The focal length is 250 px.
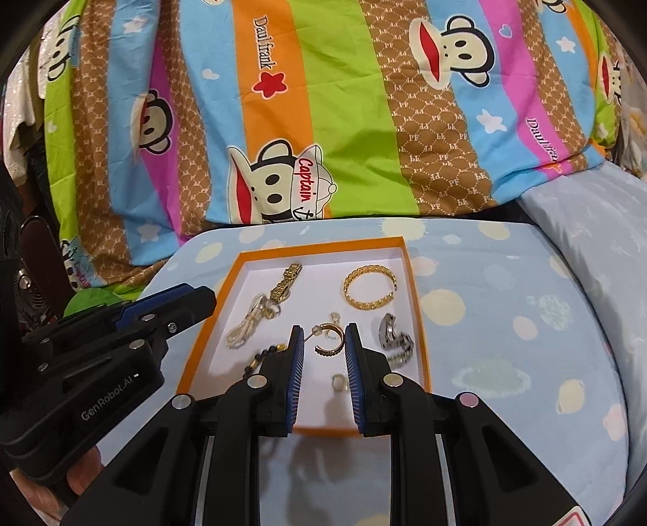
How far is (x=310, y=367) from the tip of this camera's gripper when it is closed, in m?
0.098

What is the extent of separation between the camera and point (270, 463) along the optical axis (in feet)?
0.492

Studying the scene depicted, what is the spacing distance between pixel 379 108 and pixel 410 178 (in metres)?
0.144

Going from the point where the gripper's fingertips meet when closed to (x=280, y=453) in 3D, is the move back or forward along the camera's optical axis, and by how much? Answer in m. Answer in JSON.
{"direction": "forward", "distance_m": 0.026}

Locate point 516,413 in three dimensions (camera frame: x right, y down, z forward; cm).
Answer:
(15.3, 11.2, 13.2)

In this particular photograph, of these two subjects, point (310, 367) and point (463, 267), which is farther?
point (463, 267)

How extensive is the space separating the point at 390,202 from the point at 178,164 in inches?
19.85

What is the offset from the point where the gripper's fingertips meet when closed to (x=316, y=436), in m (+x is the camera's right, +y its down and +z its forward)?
(-0.007, 0.089, 0.033)

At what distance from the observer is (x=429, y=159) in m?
0.384

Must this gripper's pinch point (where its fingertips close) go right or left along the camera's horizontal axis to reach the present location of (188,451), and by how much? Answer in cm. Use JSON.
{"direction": "left", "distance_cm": 4.0}

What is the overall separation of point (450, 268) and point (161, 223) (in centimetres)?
63.5

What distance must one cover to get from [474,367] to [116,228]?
0.733m

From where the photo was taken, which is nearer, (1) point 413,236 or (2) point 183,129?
(1) point 413,236

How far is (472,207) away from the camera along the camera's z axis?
0.353 m

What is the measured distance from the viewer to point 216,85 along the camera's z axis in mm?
369

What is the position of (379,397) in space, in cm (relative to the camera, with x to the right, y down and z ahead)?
(1.8, 4.1, 7.5)

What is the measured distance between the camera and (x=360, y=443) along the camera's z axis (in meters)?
0.153

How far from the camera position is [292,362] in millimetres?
92

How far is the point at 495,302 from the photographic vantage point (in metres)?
0.216

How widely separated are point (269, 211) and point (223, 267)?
0.148m

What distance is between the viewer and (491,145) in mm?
340

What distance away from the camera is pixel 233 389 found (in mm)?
73

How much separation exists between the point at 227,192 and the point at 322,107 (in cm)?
25.4

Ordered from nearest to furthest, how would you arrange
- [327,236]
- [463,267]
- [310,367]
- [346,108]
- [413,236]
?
[310,367]
[463,267]
[413,236]
[327,236]
[346,108]

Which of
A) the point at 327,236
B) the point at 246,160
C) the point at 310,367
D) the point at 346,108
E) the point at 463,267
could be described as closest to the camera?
the point at 310,367

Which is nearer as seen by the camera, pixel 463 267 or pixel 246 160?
pixel 463 267

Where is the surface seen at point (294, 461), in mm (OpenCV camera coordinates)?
(-23, 143, 149)
